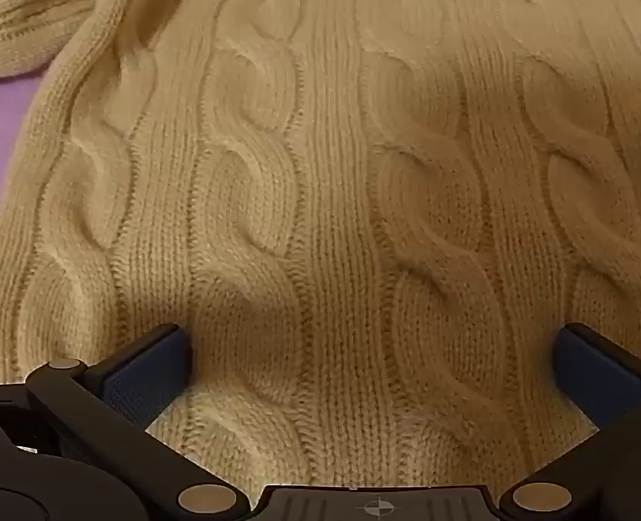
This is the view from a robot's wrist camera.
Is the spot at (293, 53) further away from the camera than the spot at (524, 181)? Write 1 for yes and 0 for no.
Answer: 1
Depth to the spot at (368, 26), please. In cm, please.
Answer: It's roughly 19.6cm from the lens.
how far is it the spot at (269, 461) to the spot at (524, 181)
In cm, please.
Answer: approx 10.8cm
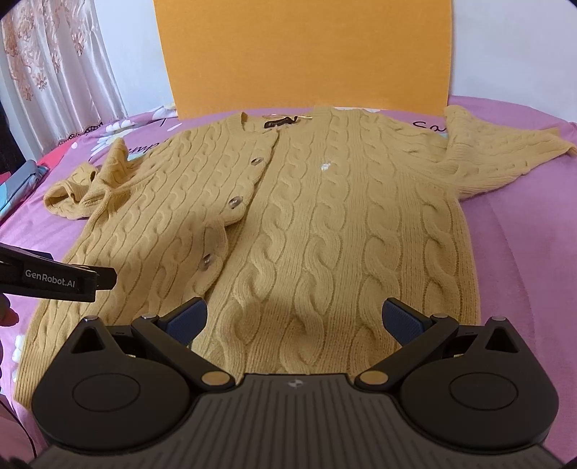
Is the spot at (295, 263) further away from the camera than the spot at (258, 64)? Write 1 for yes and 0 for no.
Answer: 0
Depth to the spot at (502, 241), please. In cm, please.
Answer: It's roughly 22.4cm from the lens.
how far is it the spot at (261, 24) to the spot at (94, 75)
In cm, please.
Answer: approx 64.6cm
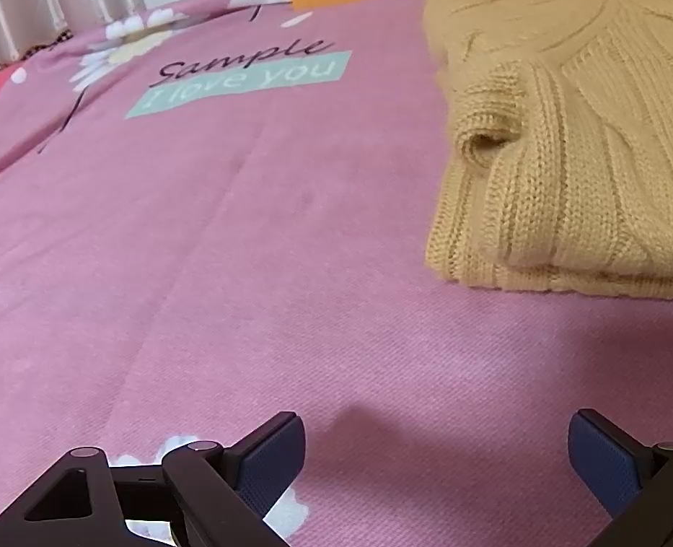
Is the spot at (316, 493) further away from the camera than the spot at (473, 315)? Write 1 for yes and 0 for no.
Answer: 0
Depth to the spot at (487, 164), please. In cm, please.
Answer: It's roughly 18.1cm from the lens.
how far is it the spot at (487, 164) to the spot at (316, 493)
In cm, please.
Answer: approx 12.9cm
